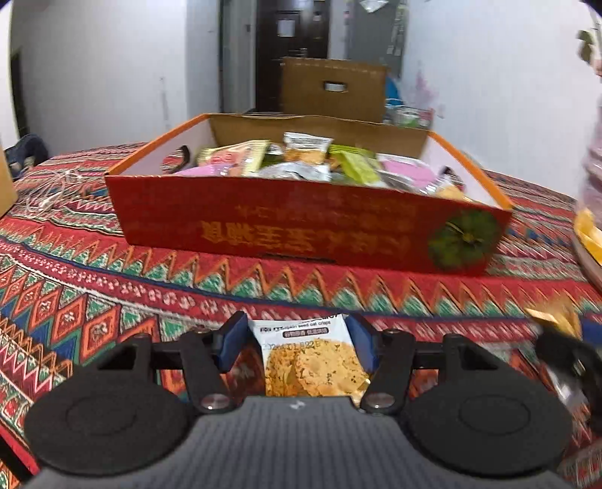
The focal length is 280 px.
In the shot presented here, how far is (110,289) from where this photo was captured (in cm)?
18.2

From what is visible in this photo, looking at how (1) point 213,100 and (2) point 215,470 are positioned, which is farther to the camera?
(1) point 213,100

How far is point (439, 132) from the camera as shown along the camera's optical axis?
1.46m

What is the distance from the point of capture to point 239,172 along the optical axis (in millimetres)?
265

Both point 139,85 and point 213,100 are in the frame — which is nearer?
point 139,85

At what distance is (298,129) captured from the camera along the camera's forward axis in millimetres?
362

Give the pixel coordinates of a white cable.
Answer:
(45, 188)

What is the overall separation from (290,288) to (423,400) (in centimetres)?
14.4

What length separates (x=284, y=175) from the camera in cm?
21.6

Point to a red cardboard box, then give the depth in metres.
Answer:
(301, 233), 0.198 metres

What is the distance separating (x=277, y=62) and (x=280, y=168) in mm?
4527

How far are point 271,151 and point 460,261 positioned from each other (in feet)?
0.77

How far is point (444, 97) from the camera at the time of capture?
1.34 m

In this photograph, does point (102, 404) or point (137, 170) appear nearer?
point (102, 404)

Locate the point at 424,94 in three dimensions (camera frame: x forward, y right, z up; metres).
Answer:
(1.673, 0.911, 1.132)

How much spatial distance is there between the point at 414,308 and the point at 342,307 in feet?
0.17

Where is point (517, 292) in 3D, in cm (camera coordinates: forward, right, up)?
(19.3, 19.5, -3.7)

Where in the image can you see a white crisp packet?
(309, 360)

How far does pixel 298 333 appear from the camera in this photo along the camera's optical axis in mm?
139

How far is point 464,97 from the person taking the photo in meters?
1.11
